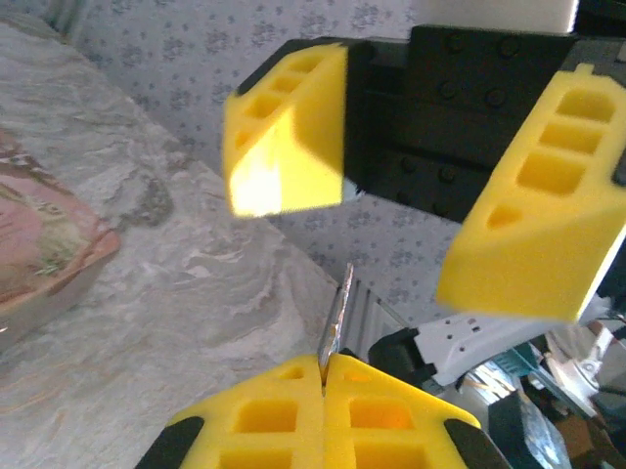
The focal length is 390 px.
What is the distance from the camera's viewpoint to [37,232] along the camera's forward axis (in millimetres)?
294

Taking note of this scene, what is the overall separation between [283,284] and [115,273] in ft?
0.845

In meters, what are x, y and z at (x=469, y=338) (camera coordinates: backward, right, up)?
(-0.415, 0.165, -0.112)

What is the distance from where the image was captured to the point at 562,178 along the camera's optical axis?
3.03 inches

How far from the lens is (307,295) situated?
0.640 metres

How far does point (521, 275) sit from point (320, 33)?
0.657m

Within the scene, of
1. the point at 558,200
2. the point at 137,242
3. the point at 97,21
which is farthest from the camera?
the point at 97,21

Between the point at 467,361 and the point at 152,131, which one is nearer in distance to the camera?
the point at 467,361

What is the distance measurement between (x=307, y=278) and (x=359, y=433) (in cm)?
61.5

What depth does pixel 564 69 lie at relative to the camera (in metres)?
0.094

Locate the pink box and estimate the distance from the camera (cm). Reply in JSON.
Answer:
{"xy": [39, 243], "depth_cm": 28.9}

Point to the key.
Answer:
(335, 327)

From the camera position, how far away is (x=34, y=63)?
0.560 metres

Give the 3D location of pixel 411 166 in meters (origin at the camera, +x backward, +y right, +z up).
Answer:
(-0.151, 0.037, 0.027)

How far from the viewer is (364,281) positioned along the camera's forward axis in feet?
2.619

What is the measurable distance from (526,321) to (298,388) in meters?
0.398

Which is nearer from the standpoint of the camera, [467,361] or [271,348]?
[467,361]

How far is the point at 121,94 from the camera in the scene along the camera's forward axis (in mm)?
663

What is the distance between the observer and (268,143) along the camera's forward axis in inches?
4.18
